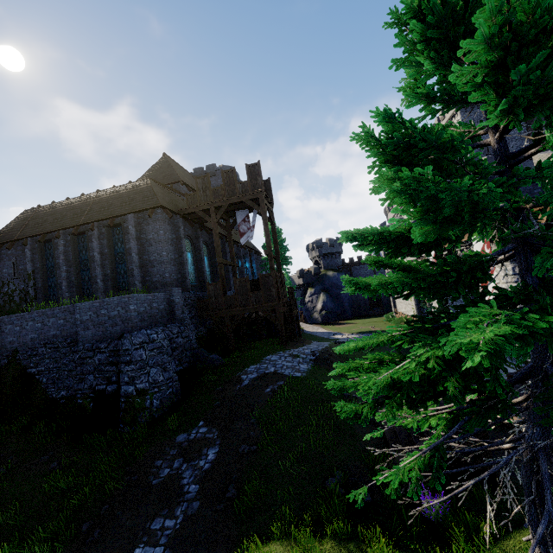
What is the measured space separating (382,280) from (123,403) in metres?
13.4

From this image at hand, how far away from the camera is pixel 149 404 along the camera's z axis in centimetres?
1248

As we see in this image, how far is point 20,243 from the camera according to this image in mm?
21562

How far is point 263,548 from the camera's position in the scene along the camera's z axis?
6.23 meters

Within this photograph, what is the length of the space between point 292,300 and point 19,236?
2212 cm

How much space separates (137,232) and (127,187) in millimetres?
4648

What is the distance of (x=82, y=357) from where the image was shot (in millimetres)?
14242

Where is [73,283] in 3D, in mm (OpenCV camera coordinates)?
(-14782, 536, 20172)

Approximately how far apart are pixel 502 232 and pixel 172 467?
37.4 ft

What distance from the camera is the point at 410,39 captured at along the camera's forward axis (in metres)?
3.68

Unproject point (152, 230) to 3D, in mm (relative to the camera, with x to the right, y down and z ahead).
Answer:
(-8646, -3224, 19281)

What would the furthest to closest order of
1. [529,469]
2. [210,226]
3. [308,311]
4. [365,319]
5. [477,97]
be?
[308,311], [365,319], [210,226], [529,469], [477,97]

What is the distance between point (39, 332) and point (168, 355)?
7.74 metres

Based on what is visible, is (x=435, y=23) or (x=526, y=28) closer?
(x=526, y=28)

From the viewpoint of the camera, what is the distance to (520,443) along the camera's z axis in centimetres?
388

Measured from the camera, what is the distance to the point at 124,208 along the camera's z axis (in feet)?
64.1

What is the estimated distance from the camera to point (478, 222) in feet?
11.4

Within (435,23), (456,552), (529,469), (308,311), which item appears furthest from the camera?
(308,311)

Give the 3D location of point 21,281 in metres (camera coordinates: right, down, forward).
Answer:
(-19.75, 0.37, 21.39)

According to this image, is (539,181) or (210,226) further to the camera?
(210,226)

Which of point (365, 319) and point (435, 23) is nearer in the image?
point (435, 23)

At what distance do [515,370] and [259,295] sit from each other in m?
16.6

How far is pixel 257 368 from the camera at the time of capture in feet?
48.0
